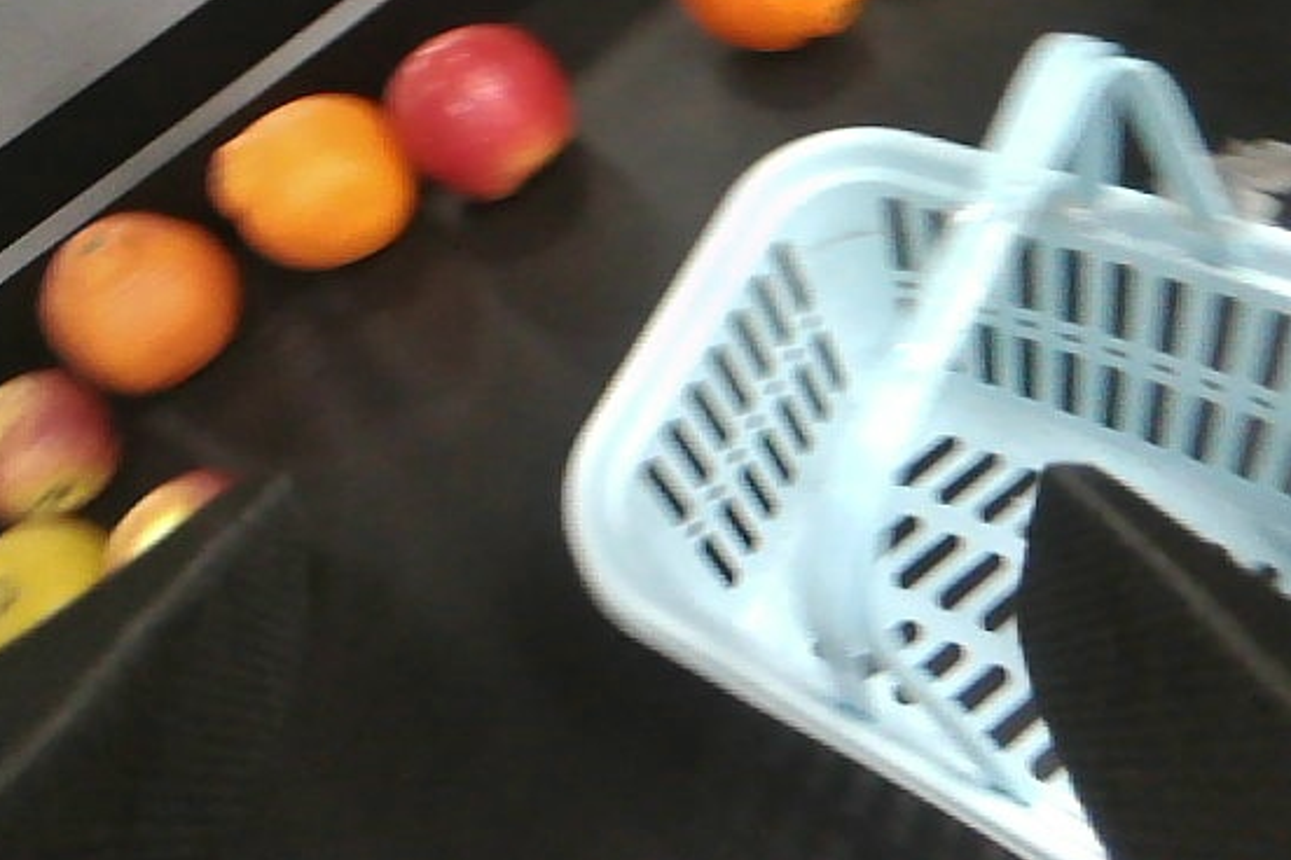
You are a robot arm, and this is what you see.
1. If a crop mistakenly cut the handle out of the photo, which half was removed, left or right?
right
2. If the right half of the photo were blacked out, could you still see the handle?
no
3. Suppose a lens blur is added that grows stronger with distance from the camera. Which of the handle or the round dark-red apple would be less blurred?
the handle
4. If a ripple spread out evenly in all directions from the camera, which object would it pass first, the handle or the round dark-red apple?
the handle
